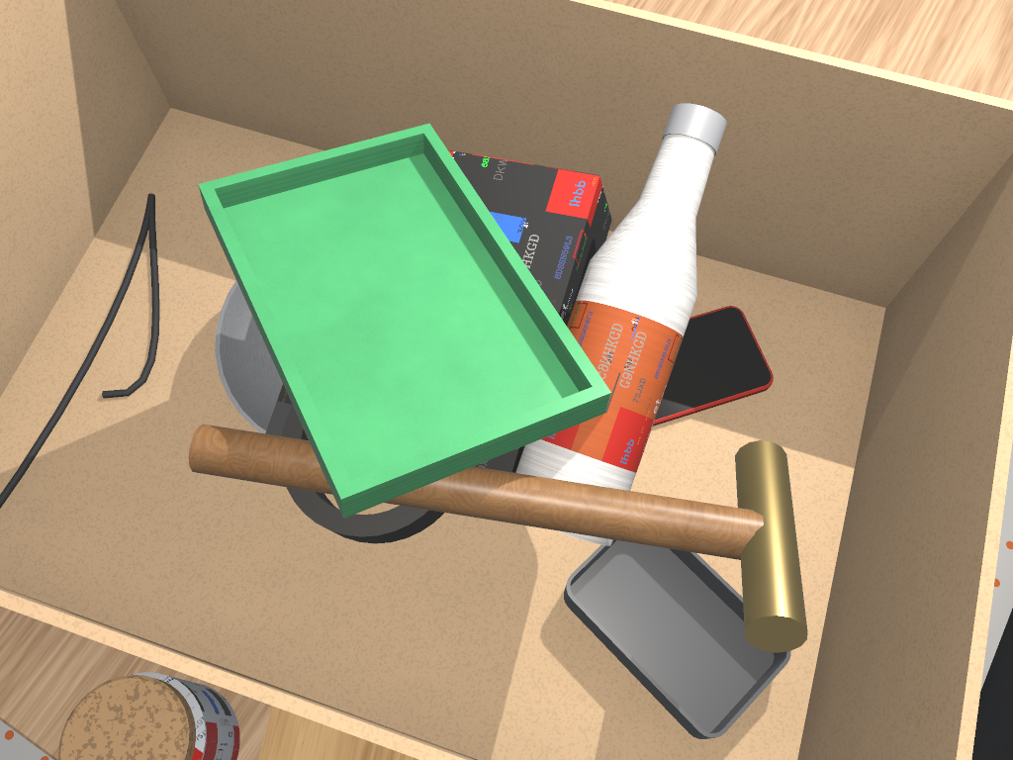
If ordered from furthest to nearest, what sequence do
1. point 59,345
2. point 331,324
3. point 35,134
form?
point 59,345 > point 35,134 > point 331,324

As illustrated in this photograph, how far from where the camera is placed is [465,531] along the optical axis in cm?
61.6

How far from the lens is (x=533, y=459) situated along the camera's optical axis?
1.530ft

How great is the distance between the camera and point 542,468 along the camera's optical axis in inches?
18.14

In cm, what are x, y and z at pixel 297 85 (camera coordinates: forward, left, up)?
(66.9, 15.3, 21.5)

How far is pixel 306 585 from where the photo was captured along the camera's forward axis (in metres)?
0.603

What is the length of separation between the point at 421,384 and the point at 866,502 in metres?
0.308

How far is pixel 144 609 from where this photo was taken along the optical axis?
1.960ft

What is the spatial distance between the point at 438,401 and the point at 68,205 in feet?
1.261

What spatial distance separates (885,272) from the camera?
25.24 inches

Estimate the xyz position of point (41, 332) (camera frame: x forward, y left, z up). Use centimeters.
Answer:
(67.5, 34.3, 3.5)

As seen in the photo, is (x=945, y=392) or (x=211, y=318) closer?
(x=945, y=392)

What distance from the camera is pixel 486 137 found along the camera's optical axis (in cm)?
65.1

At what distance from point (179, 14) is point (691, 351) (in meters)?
0.431

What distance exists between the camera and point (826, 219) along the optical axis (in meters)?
0.610

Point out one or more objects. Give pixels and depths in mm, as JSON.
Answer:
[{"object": "bottle", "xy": [636, 312], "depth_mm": 457}]

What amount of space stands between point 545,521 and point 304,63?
0.388m

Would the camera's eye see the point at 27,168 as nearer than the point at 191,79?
Yes
